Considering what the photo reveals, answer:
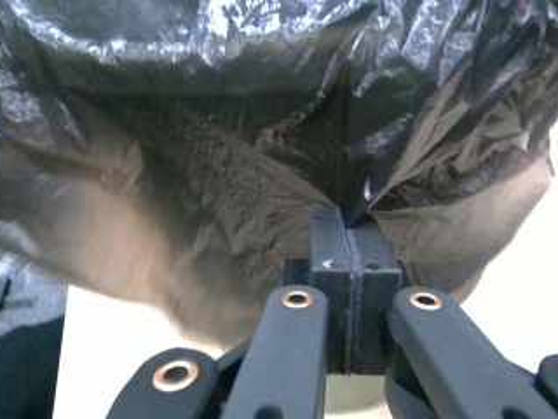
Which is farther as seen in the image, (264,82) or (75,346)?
(75,346)

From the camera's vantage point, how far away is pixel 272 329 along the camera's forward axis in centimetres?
6.5

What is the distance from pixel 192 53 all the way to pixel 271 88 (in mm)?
20

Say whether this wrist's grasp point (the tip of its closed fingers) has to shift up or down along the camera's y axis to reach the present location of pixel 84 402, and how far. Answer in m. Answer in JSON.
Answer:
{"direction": "down", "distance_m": 0.110}

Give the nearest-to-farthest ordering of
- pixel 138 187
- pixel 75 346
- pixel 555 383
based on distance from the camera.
pixel 555 383 < pixel 138 187 < pixel 75 346

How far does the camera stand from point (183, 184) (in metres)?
0.12

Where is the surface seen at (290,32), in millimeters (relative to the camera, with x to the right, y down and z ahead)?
(3, -41, 88)

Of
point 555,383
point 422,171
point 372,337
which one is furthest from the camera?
point 422,171

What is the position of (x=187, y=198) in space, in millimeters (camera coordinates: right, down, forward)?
(-30, -4, 126)

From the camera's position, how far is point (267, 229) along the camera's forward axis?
0.430ft

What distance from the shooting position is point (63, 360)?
0.862ft

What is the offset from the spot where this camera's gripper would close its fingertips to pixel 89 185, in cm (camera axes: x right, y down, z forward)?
(-7.8, -1.4, 1.7)

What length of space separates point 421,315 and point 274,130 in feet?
0.18

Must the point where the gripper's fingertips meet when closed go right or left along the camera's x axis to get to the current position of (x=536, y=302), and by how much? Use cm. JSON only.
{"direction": "right", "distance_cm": 16.0}

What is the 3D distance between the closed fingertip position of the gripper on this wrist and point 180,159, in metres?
0.05

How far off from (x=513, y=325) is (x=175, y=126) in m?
0.24

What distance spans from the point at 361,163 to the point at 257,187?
0.04 meters

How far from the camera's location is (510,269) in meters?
0.28

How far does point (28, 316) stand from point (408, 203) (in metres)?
1.43

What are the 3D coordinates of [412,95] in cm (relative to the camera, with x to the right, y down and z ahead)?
(3.1, -2.7, 8.6)

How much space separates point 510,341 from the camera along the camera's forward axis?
0.23 m

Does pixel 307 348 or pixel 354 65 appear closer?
pixel 307 348

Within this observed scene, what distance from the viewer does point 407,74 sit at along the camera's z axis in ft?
0.28

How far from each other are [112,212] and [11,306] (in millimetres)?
1436

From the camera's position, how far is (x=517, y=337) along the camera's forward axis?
9.03 inches

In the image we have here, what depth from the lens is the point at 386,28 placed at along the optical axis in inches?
3.40

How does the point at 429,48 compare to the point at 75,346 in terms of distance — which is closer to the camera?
the point at 429,48
